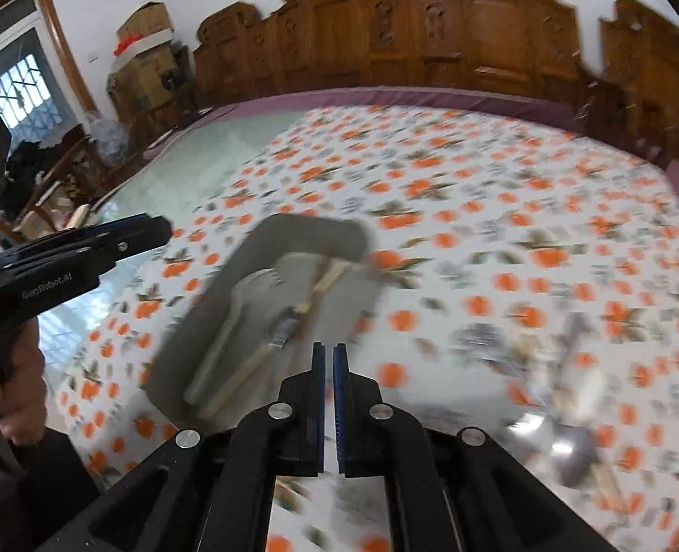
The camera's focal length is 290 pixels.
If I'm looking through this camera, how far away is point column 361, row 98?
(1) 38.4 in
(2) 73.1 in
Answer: (1)
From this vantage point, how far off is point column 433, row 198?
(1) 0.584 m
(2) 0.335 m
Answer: (2)
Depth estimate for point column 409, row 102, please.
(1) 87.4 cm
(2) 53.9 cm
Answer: (1)
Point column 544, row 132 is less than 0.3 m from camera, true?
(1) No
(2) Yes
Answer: (1)
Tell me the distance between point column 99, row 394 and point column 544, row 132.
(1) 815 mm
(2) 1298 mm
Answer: (1)
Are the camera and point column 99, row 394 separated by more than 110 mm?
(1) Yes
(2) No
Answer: (1)
